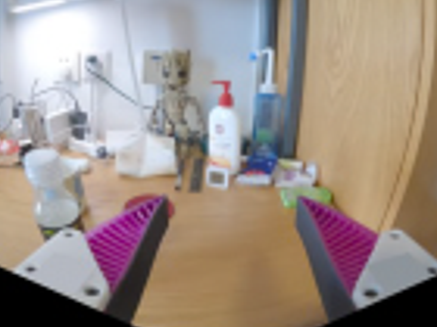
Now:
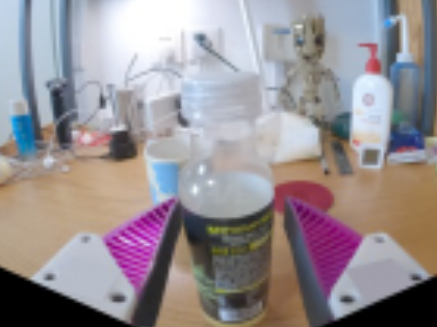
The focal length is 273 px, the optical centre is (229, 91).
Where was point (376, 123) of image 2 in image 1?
[226, 148]
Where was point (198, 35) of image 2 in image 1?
[90, 58]
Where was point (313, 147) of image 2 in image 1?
[170, 166]
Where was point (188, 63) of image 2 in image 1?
[83, 82]
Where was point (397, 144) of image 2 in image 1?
[250, 167]
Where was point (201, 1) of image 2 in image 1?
[95, 26]
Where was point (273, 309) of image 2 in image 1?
hidden
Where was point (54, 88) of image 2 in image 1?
out of view
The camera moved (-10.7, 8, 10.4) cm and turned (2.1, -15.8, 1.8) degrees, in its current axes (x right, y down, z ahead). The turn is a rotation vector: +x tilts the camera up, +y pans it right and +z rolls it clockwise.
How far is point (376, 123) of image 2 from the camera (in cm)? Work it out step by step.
Match in image 1: (226, 148)
Lens distortion: too large to triangulate
Estimated depth: about 42.5 cm
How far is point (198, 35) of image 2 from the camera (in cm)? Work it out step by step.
Match in image 1: (90, 58)
Lens distortion: too large to triangulate
Estimated depth: about 65.1 cm
